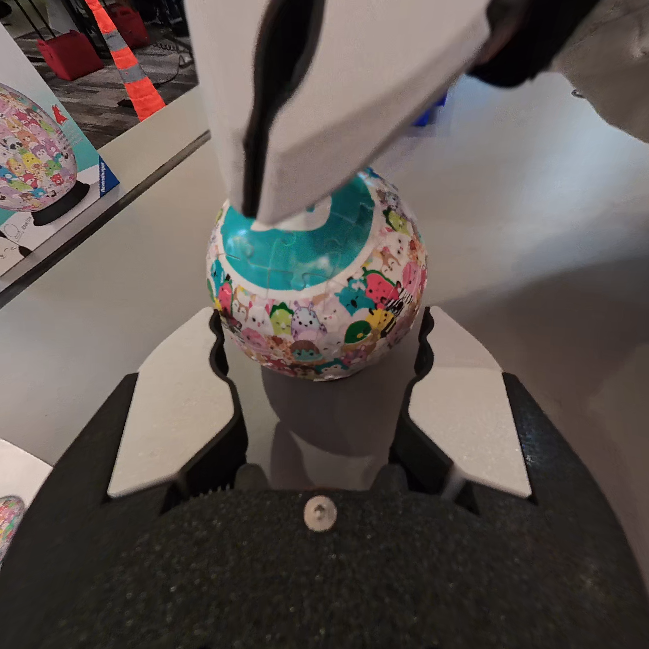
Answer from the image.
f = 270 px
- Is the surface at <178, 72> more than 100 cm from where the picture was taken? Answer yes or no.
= yes
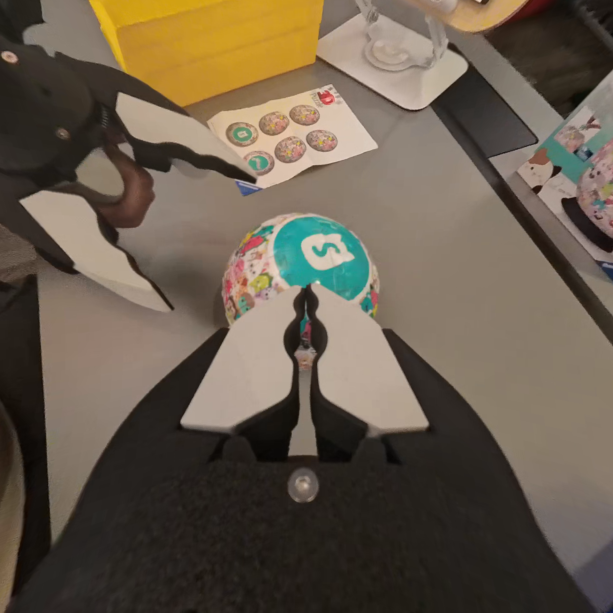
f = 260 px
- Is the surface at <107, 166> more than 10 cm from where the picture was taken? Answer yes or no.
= yes
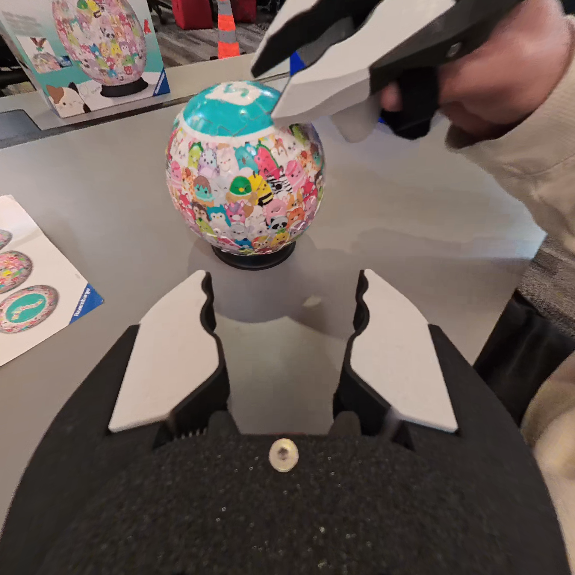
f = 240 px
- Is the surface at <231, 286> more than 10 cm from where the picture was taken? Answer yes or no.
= yes
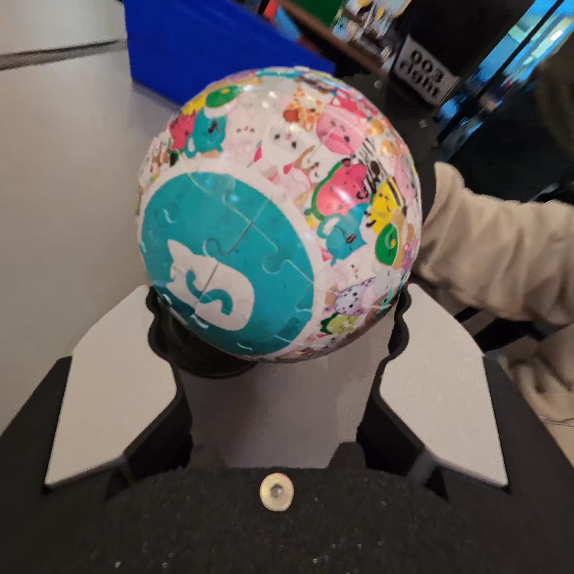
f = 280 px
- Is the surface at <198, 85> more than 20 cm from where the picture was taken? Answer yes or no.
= yes
